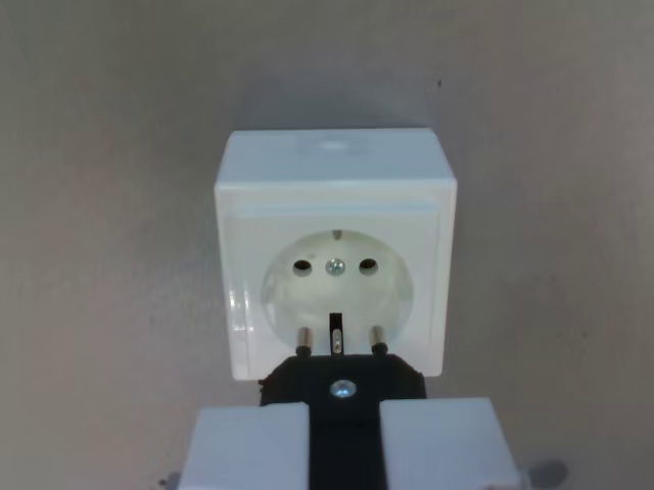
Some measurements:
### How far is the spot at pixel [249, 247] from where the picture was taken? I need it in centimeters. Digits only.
15.6

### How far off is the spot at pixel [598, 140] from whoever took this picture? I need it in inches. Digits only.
7.7

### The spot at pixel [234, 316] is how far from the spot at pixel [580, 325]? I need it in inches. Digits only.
5.2

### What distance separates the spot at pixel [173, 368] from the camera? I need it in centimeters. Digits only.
23.3

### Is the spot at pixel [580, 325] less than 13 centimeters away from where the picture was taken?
Nope

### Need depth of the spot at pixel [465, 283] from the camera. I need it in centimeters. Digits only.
21.9

